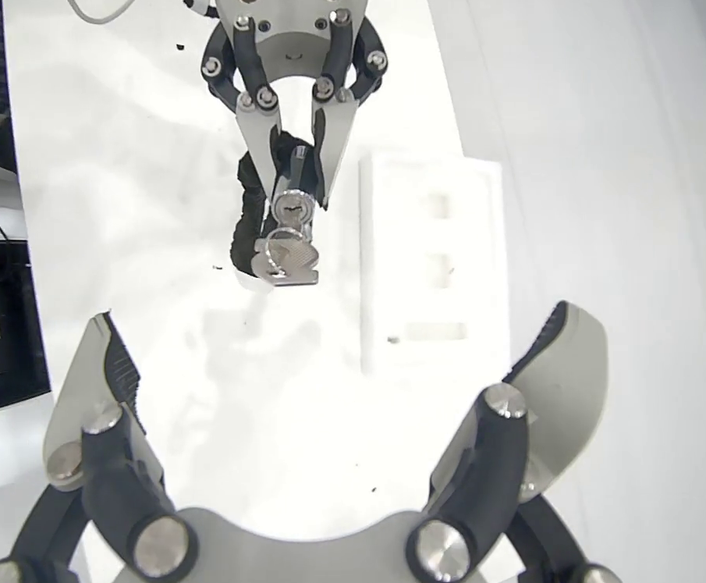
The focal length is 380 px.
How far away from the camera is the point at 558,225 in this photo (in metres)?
1.422

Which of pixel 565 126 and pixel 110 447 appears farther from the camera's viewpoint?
pixel 565 126

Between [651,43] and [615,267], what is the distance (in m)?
1.127

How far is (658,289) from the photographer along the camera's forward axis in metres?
1.576

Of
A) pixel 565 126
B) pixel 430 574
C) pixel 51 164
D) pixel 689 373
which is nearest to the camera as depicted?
pixel 430 574

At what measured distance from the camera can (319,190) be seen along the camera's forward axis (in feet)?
0.579

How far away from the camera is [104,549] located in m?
0.387

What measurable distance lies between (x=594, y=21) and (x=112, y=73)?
6.462ft

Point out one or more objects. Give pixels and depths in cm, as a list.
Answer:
- chrome lock cylinder (293,206): 16.4 cm
- white foam tray (429,256): 52.1 cm
- silver key (285,264): 17.7 cm

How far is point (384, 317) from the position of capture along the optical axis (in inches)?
19.16

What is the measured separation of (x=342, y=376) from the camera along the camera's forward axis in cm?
50.0

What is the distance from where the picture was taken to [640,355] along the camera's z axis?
1.507m

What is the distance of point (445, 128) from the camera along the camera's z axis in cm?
57.6

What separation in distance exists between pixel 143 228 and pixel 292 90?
0.277 meters

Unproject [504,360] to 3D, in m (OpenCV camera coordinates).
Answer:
(0.212, 0.098, 0.546)

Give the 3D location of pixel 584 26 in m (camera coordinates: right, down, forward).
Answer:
(0.974, -1.113, 1.564)

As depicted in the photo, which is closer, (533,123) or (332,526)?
(332,526)

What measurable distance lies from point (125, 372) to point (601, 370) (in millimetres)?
118
